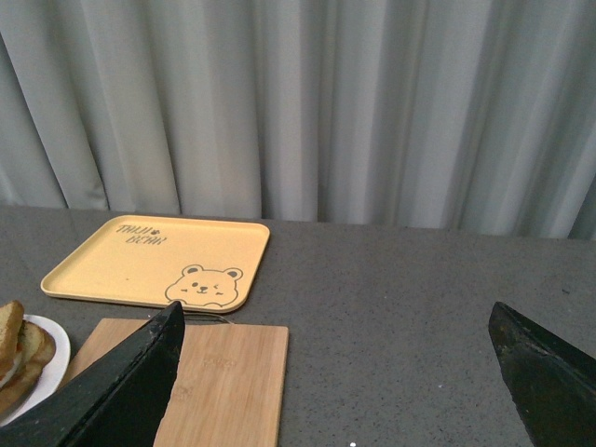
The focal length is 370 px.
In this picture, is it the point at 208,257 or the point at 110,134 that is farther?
the point at 110,134

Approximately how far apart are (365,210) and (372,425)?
0.42 metres

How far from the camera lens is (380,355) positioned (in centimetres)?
43.9

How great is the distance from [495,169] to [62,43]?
775mm

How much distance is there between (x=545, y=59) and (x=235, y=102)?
482 millimetres

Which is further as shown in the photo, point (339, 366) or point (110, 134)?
point (110, 134)

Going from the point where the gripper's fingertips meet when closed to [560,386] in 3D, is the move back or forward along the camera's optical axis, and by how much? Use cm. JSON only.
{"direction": "back", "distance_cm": 2.4}

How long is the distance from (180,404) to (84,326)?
0.21m

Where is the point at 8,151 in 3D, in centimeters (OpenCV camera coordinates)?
(-55.1, -14.6, 69.8)

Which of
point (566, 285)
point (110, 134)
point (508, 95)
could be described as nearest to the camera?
point (566, 285)

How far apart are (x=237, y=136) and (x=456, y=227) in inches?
18.25

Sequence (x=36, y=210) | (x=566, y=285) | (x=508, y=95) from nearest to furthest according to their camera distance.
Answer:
(x=566, y=285), (x=508, y=95), (x=36, y=210)

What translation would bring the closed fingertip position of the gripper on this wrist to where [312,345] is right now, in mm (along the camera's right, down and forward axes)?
(9, 121, 354)

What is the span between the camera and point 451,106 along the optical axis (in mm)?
605

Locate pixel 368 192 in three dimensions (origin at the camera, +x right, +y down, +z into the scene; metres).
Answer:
(0.130, -0.067, 0.694)

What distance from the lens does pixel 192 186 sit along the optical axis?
0.72 meters

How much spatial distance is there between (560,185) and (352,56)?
43.2cm

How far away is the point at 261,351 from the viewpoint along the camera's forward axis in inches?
16.66

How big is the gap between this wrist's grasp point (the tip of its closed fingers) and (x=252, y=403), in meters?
0.30

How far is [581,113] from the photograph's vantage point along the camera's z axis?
1.946 ft

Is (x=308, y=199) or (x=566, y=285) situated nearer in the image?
(x=566, y=285)

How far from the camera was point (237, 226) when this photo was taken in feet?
2.27

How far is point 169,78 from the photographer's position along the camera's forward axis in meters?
0.62

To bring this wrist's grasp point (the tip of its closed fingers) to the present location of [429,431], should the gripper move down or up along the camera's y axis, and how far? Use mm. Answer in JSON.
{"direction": "down", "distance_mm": 176}

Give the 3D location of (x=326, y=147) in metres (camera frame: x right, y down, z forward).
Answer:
(0.051, -0.149, 0.689)

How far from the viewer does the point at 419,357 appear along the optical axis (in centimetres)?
43.7

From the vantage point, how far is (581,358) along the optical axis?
0.08 m
